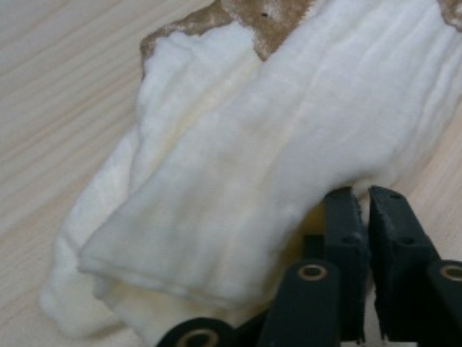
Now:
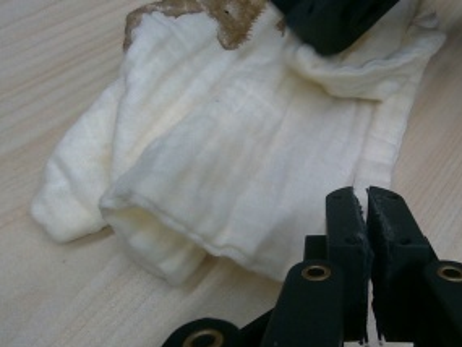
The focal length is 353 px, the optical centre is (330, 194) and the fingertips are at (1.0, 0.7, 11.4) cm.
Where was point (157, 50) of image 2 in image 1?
[173, 85]
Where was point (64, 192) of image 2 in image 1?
[74, 276]
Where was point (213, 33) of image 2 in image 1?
[248, 45]
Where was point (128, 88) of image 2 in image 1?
[142, 141]
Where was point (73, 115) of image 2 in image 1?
[90, 169]
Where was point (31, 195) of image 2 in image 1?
[42, 279]
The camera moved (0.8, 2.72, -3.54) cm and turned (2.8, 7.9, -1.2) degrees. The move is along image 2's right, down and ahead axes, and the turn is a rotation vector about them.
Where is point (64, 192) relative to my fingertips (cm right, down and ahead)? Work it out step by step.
Same point in image 1: (74, 276)
Lens distortion: small
Corrected for the turn = (74, 276) rotated by (-2.8, -7.9, 1.2) degrees = (-16, 299)
Disparity in y = 299 − 192 = 107 px
Pixels from centre = 299 − 194 = 105 px
Depth = (focal length × move down − pixels from centre × move ahead) / disparity = (353 × 2.72 − 105 × (-3.54)) / 107 = (960.16 − (-371.7)) / 107 = 1331.86 / 107 = 12.4 cm
Right of the camera ≈ -9.5 cm
Down from the camera ≈ -0.1 cm
From the fingertips = (right, down, depth) − fingertips = (-9.5, -0.1, 12.4) − (1.0, 0.7, 11.4) = (-10.5, -0.8, 1.0) cm
Between the fingers? no
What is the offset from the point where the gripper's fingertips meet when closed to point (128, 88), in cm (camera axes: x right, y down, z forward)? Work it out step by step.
Same point in image 1: (142, 141)
Lens distortion: small
Corrected for the turn = (142, 141) rotated by (-2.8, -7.9, 1.2) degrees = (77, 150)
Disparity in y = 150 − 88 = 62 px
Pixels from centre = 150 − 194 = -44 px
Depth = (focal length × move down − pixels from centre × move ahead) / disparity = (353 × 2.72 − (-44) × (-3.54)) / 62 = (960.16 − 155.76) / 62 = 804.4 / 62 = 13.0 cm
Right of the camera = (x − centre x) × depth / focal length = (128 − 330) × 13.0 / 353 = -7.4 cm
Down from the camera = (y − centre y) × depth / focal length = (88 − 194) × 13.0 / 353 = -3.9 cm
From the fingertips = (right, down, depth) − fingertips = (-7.4, -3.9, 13.0) − (1.0, 0.7, 11.4) = (-8.4, -4.6, 1.6) cm
Between the fingers? no
